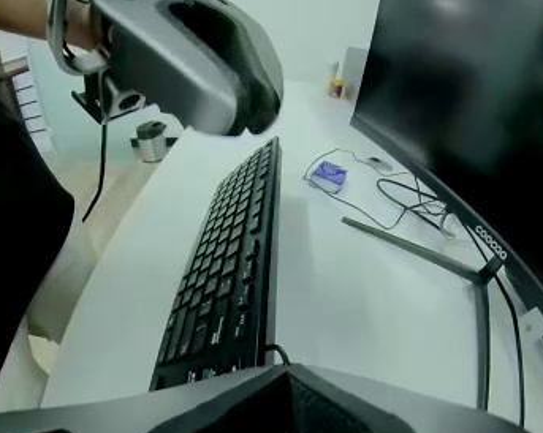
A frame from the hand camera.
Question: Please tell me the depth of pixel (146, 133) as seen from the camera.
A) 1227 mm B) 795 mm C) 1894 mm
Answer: C) 1894 mm

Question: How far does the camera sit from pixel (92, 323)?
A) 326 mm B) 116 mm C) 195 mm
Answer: C) 195 mm

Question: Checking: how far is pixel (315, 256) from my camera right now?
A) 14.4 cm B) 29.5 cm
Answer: B) 29.5 cm

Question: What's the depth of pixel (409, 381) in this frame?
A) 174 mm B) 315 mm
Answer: A) 174 mm

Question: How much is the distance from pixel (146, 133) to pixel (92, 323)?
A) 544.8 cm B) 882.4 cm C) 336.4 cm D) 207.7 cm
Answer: D) 207.7 cm

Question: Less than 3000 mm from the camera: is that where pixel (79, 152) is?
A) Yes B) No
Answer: A) Yes

